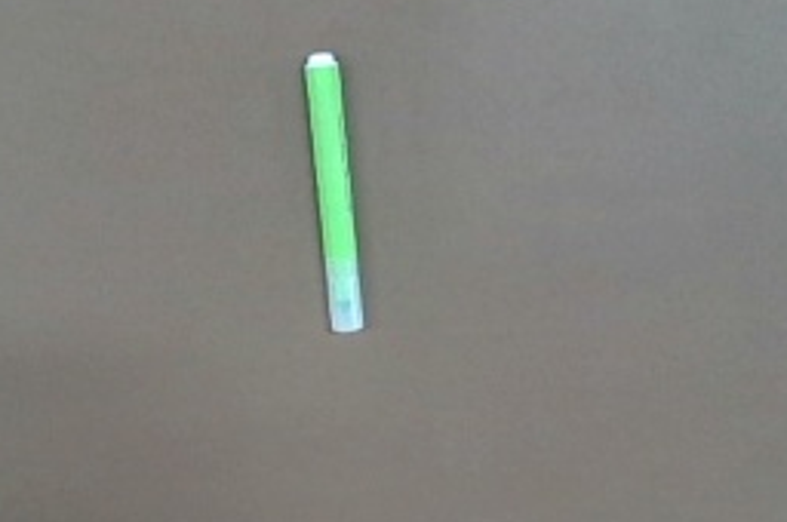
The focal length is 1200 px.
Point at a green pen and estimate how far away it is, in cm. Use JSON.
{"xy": [321, 72], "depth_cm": 55.8}
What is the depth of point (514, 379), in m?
0.588
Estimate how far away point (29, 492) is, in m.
0.600
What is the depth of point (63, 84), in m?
0.565
